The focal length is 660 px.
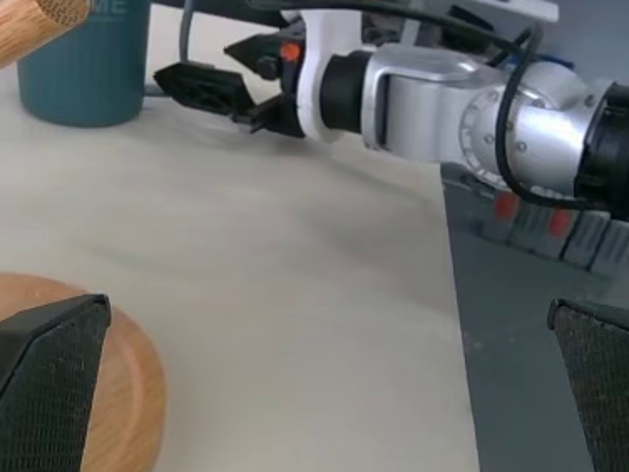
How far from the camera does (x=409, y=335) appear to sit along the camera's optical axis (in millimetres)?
298

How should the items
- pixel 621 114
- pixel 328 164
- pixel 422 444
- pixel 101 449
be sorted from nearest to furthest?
pixel 101 449 < pixel 422 444 < pixel 621 114 < pixel 328 164

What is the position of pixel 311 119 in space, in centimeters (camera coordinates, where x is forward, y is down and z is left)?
(39.4, -6.8, 0.2)

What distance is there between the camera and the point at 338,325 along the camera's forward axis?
0.295 metres

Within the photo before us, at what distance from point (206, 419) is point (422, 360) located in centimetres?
10.3

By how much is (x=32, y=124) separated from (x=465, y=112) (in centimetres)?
26.3

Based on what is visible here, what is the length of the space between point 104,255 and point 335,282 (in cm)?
11.0

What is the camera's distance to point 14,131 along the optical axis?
0.399 metres

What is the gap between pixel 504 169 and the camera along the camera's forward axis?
347mm

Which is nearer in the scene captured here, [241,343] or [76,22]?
[76,22]

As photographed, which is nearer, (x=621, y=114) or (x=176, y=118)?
(x=621, y=114)

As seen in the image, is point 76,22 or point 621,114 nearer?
point 76,22

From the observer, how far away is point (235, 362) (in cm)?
25.8

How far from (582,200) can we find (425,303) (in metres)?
0.103

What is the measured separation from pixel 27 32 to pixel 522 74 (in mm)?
286

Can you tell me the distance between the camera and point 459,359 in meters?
0.290

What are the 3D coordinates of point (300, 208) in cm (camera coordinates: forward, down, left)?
(37.5, -1.5, 0.8)

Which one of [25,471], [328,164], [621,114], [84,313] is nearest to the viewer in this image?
[25,471]

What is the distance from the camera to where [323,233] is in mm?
357

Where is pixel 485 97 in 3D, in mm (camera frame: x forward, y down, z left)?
(352, -72, -89)

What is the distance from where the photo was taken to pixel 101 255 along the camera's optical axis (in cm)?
30.1

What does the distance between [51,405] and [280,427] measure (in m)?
0.165

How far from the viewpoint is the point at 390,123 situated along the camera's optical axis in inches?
15.00
